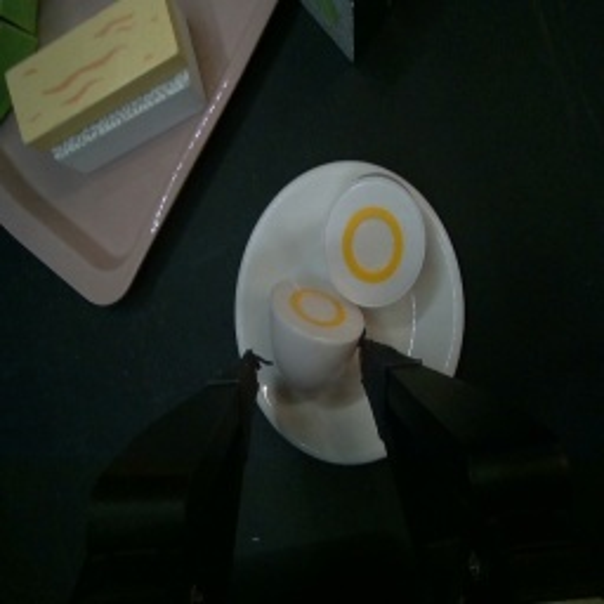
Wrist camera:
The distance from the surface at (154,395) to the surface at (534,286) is 178 mm.
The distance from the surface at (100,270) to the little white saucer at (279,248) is 85 mm.
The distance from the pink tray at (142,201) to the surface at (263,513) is 126 mm.
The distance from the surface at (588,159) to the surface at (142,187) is 198 mm.
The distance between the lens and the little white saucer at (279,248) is 161 mm.
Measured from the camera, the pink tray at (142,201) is 178 mm away.
